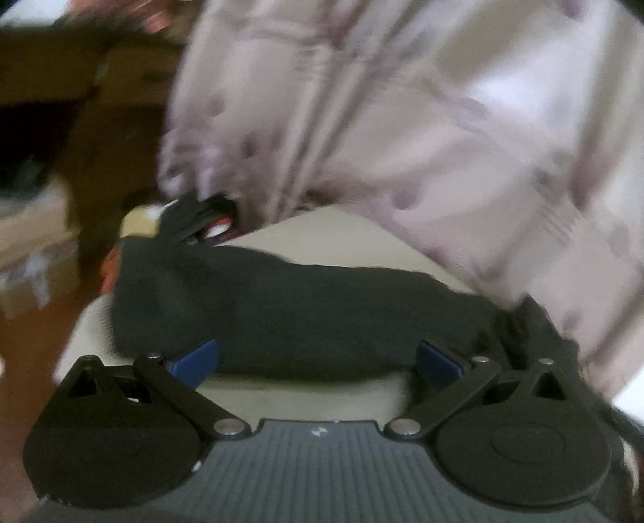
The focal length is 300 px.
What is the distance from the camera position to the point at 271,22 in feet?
1.91

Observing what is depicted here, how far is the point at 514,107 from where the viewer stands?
476 mm

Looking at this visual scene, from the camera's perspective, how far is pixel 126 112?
566 mm

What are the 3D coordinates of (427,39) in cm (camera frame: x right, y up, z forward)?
(20.7, 43.4, 42.5)

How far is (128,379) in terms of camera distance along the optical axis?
0.08 meters

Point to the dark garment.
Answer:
(290, 306)

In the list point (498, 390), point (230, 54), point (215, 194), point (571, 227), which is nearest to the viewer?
point (498, 390)

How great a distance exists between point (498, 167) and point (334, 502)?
675 mm

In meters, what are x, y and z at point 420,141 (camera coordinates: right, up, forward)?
(0.213, 0.262, 0.567)

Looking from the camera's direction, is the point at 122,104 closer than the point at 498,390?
No

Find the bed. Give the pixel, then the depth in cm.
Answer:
[342, 237], 52.8 cm

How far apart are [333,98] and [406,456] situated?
25.09 inches

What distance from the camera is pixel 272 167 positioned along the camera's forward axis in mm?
668

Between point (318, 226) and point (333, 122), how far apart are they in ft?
0.76

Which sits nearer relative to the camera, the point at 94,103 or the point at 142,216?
the point at 94,103

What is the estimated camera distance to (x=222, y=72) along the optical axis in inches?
26.09

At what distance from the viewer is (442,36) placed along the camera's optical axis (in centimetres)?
42.2

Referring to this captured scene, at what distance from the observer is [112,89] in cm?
47.9

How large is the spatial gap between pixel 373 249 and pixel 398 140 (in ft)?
0.78
